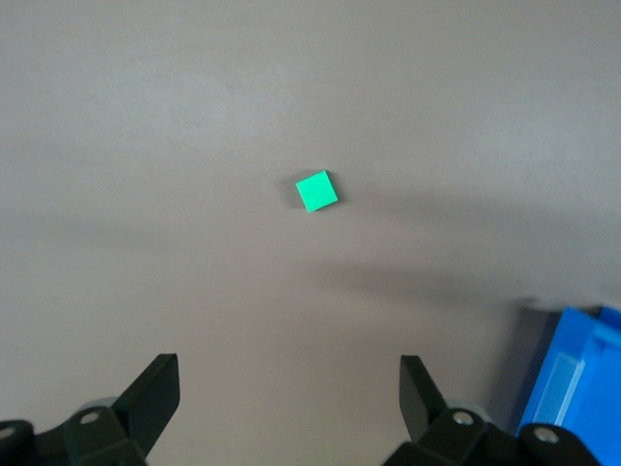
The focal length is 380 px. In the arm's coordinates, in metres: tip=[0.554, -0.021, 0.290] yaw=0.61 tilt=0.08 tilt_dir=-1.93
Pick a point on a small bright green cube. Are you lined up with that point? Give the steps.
Small bright green cube: at (315, 189)
Where the gripper would land: (321, 255)
Gap right in the image ≈ -0.004 m
Gap up in the image ≈ 0.080 m
Image right, in the arm's axes = (cos(yaw), sin(yaw)) = (cos(0.61), sin(0.61)) = (0.820, 0.573)
Image up, in the arm's axes = (-sin(yaw), cos(yaw)) = (-0.573, 0.820)
Move = gap right × image right + gap up × image up = -0.004 × (0.820, 0.573) + 0.080 × (-0.573, 0.820) = (-0.049, 0.063) m
Goal = tip + move = (0.554, -0.021) + (-0.049, 0.063) = (0.505, 0.042) m
Length of the move = √((-0.049)² + 0.063²) = 0.080 m
Lined up (within 0.02 m)? 0.080 ≥ 0.02, so no
